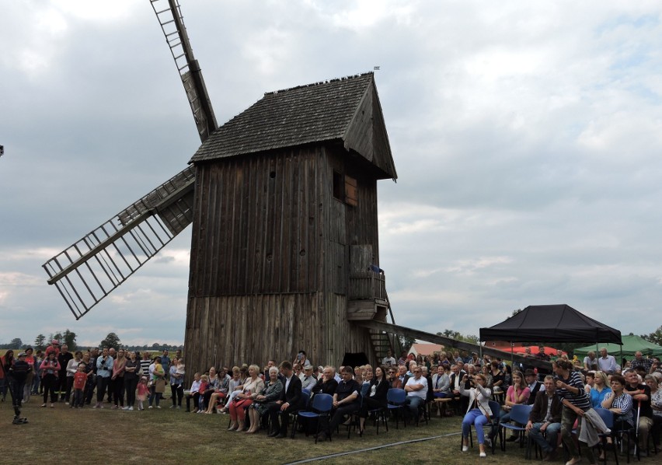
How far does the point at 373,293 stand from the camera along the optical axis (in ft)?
64.4

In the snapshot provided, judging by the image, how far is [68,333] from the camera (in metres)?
47.9

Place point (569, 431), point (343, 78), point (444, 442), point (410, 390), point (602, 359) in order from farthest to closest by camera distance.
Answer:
1. point (343, 78)
2. point (602, 359)
3. point (410, 390)
4. point (444, 442)
5. point (569, 431)

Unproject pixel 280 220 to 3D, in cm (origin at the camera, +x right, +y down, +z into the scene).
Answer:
(-172, -41, 1938)

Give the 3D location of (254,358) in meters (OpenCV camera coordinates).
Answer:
(-2.55, 4.21, 18.78)

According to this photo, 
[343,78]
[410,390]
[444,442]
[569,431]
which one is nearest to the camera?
[569,431]

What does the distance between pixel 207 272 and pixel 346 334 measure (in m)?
5.50

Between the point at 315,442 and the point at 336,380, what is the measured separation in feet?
6.67

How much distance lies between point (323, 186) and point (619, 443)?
38.0 ft

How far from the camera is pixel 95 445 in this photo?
10.3 m

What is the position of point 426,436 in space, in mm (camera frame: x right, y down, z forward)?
(2000, 4252, 11742)

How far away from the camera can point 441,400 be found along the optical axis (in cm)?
1450

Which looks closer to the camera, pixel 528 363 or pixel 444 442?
pixel 444 442

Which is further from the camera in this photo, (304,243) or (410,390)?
(304,243)

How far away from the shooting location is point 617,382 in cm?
956

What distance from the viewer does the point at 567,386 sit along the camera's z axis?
905 cm

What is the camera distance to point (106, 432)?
38.9ft

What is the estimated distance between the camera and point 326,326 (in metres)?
18.1

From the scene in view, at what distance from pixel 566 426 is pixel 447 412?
20.7 feet

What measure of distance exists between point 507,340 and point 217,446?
29.8 feet

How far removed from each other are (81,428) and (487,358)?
14.2m

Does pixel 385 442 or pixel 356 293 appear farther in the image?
pixel 356 293

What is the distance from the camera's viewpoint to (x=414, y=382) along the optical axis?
13695 millimetres
